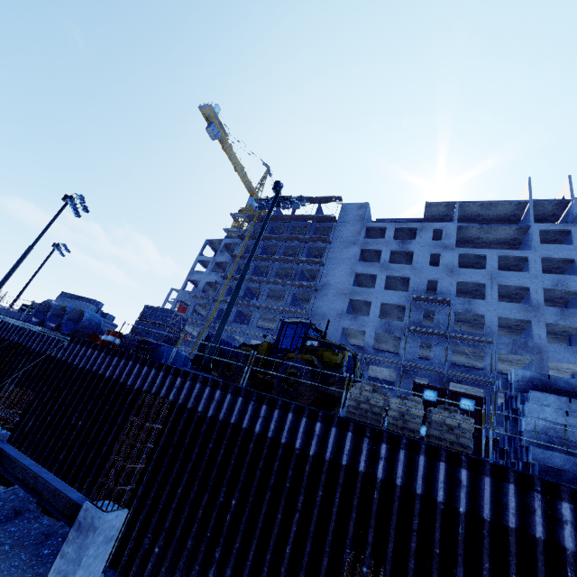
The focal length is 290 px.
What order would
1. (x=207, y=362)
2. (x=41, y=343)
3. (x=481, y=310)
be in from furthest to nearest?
(x=481, y=310)
(x=41, y=343)
(x=207, y=362)

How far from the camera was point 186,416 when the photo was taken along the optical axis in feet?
35.5

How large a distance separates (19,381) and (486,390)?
35939 millimetres

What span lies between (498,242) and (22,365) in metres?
49.0

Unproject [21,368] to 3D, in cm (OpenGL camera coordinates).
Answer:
(-1432, -427, -1545)

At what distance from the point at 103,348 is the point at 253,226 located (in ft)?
128

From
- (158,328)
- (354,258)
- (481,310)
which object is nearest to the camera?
(158,328)

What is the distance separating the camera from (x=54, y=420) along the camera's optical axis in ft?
42.7

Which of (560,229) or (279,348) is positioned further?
(560,229)

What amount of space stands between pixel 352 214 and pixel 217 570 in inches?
1688

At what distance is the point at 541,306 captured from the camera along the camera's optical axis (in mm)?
29875

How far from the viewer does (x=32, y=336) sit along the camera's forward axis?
16547 millimetres

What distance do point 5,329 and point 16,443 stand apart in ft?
27.0

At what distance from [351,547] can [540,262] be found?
3722 centimetres

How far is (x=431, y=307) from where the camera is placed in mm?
33531

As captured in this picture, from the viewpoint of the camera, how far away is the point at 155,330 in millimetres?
13984

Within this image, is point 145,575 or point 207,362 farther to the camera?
point 207,362

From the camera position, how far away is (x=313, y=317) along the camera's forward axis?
38.0m

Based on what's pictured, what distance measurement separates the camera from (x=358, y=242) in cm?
4156

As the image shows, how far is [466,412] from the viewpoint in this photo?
21062mm

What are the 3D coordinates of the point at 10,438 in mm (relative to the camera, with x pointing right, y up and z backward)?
(-12827, -6923, -13305)

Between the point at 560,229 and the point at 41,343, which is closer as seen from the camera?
the point at 41,343

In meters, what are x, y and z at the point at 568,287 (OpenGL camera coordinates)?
(29.06, 0.14, -29.95)
